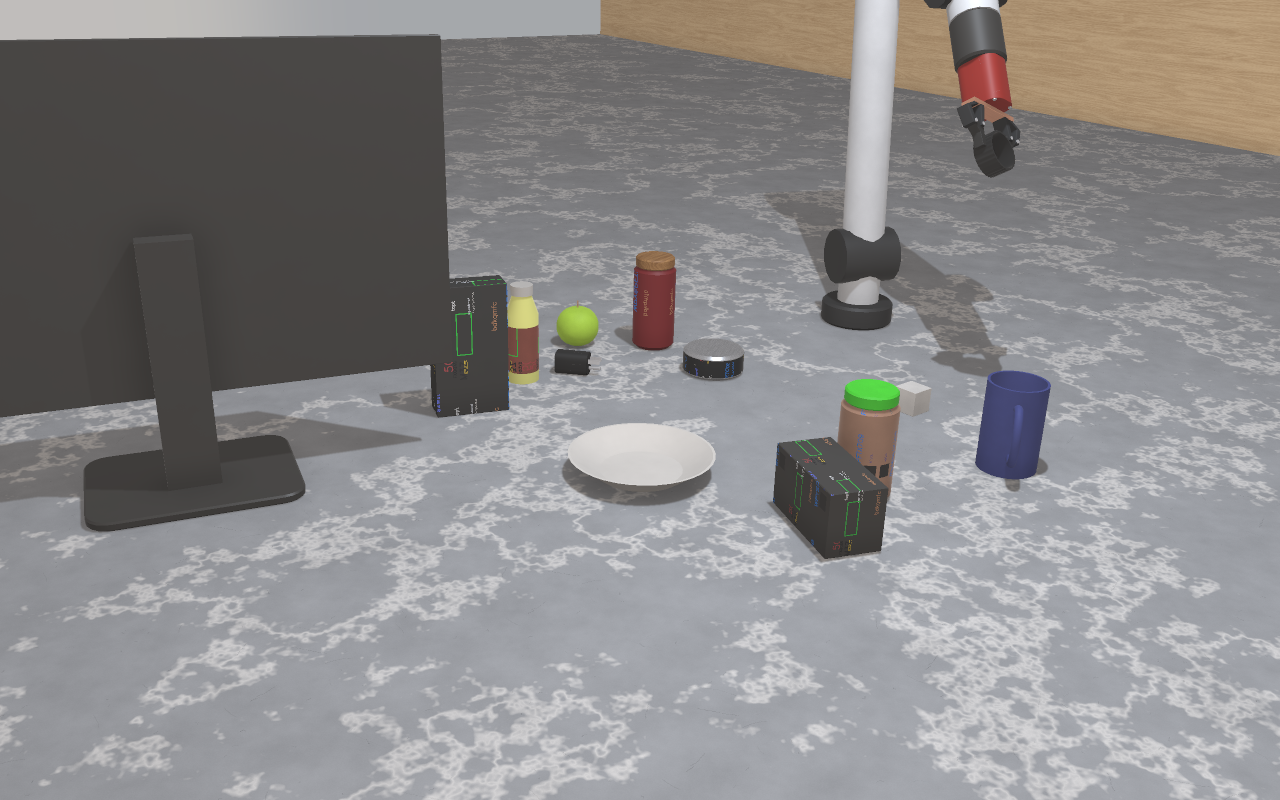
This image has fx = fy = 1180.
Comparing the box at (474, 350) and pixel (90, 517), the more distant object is the box at (474, 350).
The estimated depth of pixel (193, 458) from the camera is 126 cm.
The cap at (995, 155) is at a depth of 145 cm.
